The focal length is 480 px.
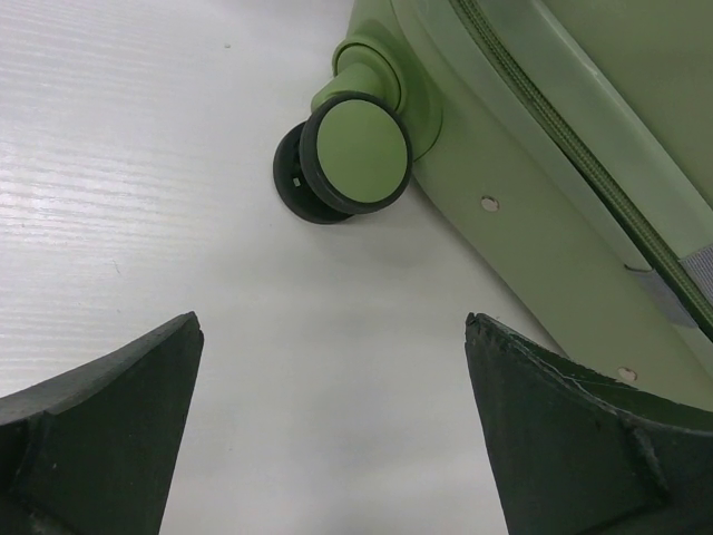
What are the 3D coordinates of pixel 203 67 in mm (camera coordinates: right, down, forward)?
(-80, -104, 246)

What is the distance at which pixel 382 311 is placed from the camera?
10.26 inches

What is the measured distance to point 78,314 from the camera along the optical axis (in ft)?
0.646

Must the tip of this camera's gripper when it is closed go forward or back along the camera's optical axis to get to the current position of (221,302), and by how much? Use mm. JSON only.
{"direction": "forward", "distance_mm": 75}

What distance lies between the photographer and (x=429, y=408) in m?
0.260

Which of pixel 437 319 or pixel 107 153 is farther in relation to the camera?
pixel 437 319

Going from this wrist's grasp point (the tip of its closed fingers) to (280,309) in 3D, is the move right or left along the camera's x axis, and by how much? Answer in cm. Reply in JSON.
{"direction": "left", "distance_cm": 3.0}

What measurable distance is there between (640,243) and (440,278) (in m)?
0.114

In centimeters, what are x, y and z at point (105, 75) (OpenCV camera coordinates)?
(-12.0, -9.2, 22.3)

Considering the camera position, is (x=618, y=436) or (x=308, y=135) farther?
(x=308, y=135)

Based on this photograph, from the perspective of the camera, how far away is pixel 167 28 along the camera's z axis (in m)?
0.243

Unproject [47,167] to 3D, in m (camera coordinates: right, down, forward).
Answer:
(-0.135, -0.044, 0.204)

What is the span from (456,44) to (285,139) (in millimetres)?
98

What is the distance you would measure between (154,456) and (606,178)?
16.9 cm

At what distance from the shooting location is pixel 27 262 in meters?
0.193

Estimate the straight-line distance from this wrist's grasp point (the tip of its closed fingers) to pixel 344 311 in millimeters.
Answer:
101

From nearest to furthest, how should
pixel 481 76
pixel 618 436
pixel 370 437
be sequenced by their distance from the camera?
pixel 618 436 < pixel 481 76 < pixel 370 437

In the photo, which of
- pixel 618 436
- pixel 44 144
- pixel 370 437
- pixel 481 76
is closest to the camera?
pixel 618 436

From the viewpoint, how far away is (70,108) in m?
0.213

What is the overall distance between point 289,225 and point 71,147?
105 millimetres

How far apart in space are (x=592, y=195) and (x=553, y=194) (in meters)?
0.017

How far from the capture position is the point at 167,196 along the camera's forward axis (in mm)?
224

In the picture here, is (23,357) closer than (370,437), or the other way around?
(23,357)

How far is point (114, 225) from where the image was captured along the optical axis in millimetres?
211

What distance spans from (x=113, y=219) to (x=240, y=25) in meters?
0.130

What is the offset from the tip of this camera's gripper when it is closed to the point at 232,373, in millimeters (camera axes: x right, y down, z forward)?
(-49, 32, 70)

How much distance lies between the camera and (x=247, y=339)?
0.226m
